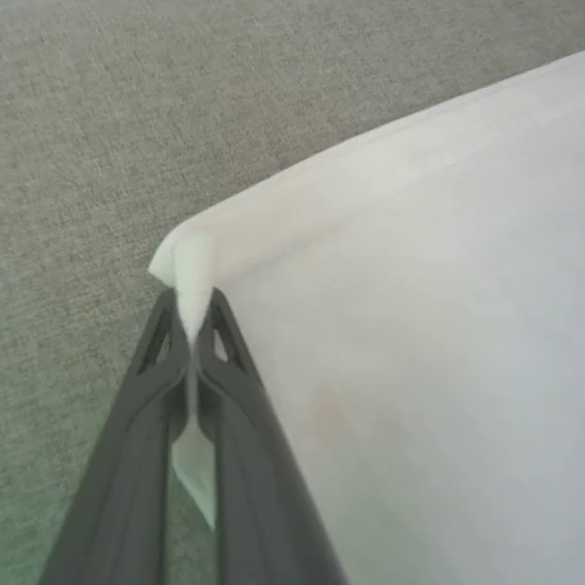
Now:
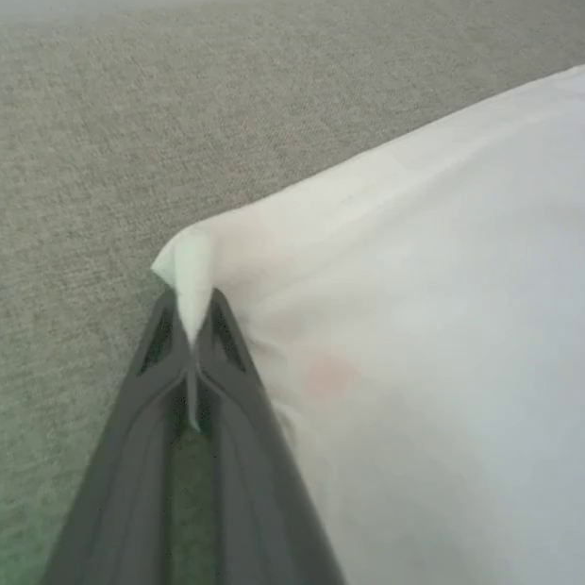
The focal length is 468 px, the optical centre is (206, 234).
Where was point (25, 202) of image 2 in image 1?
[29, 227]
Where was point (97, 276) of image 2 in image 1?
[98, 305]
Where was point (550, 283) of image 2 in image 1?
[562, 298]
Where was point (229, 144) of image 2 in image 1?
[232, 152]
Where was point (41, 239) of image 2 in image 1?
[44, 266]
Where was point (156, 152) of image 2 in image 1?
[156, 164]
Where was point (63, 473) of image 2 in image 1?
[70, 494]
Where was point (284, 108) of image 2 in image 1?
[292, 104]
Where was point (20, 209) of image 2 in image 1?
[24, 235]
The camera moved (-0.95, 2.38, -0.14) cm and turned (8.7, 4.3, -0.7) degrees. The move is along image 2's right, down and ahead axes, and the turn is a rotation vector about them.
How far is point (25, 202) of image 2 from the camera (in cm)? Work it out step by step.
In image 1: (29, 227)
Lens distortion: small
Corrected for the turn = (29, 227) rotated by (-8.7, -4.3, 0.7) degrees = (-15, 297)
Parallax in y = 297 - 202 = 95 px
Pixels from centre = 297 - 234 = 63 px
Depth = (focal length * move down - pixels from centre * move ahead) / parallax = (468 * 2.38 - 63 * (-0.14)) / 95 = (1113.84 - (-8.82)) / 95 = 1122.66 / 95 = 11.8 cm
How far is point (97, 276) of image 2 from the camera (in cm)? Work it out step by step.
In image 1: (98, 305)
Lens distortion: small
Corrected for the turn = (98, 305) rotated by (-8.7, -4.3, 0.7) degrees = (54, 381)
Parallax in y = 381 - 276 = 105 px
Pixels from centre = 381 - 234 = 147 px
Depth = (focal length * move down - pixels from centre * move ahead) / parallax = (468 * 2.38 - 147 * (-0.14)) / 105 = (1113.84 - (-20.58)) / 105 = 1134.42 / 105 = 10.8 cm
